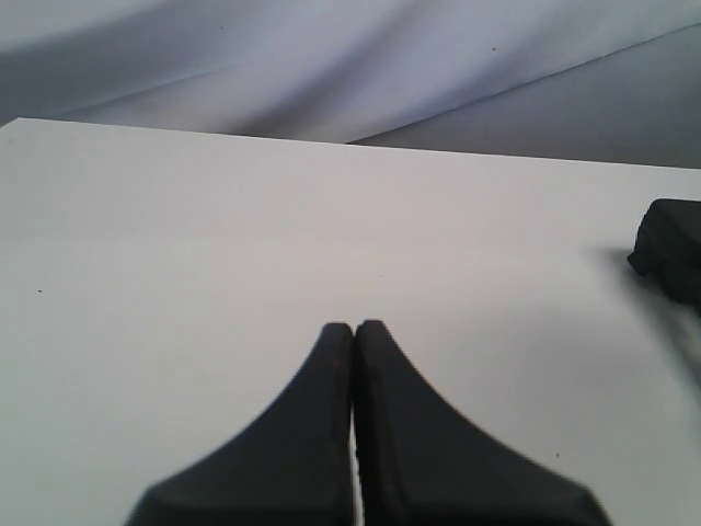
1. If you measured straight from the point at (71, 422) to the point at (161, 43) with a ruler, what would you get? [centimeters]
69.4
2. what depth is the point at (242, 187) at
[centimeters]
57.5
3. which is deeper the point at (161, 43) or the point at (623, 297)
point at (161, 43)
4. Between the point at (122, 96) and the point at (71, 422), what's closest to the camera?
point at (71, 422)
